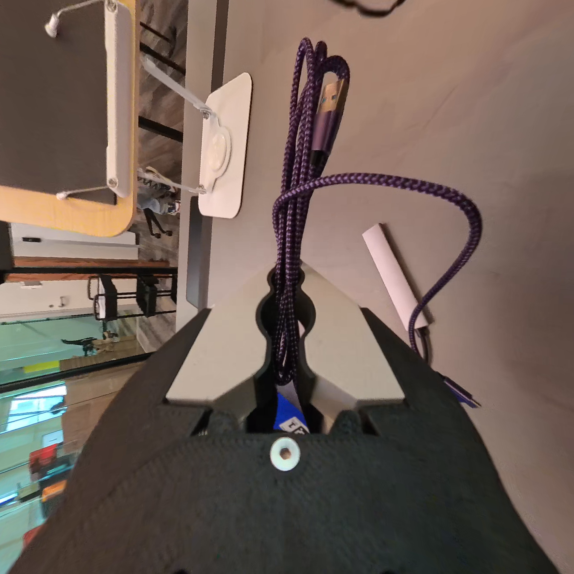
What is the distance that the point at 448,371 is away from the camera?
205mm

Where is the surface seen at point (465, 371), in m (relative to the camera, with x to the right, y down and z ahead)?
(0.146, 0.069, 0.196)

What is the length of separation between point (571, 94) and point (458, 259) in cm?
12.7

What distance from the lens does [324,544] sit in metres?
0.038

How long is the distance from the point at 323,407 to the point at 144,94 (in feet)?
14.421

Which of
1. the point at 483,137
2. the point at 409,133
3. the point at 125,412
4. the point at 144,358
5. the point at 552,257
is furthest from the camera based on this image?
the point at 144,358

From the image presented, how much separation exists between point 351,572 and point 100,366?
1.935m

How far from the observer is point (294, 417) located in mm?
320

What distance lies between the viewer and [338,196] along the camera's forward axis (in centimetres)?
27.6

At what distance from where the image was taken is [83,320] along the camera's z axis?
15.658 ft

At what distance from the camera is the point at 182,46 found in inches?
86.66

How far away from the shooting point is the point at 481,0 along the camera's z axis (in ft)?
0.585

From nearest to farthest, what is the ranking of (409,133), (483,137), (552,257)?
(552,257) → (483,137) → (409,133)

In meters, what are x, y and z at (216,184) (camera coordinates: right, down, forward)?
(-0.136, -0.199, 0.469)

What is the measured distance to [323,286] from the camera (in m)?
0.108

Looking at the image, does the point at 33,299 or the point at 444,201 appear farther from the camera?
the point at 33,299

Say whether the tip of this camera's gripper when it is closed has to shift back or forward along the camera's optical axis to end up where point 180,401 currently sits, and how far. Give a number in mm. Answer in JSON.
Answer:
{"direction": "back", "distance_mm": 89}

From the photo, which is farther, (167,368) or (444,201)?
(444,201)

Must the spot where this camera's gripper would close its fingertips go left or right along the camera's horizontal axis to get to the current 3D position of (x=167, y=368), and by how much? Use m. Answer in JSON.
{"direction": "left", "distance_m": 0.035}

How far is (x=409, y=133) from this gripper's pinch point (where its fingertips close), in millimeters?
179

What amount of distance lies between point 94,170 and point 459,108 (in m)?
0.423

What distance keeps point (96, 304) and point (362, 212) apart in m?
2.172

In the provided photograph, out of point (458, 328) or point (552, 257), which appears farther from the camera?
point (458, 328)

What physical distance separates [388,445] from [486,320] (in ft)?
0.619

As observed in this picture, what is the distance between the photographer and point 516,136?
16.9cm

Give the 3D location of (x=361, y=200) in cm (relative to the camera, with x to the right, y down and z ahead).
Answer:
(7.9, -9.2, 25.6)

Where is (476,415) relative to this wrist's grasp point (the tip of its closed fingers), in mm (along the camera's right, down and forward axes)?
(151, 118, 41)
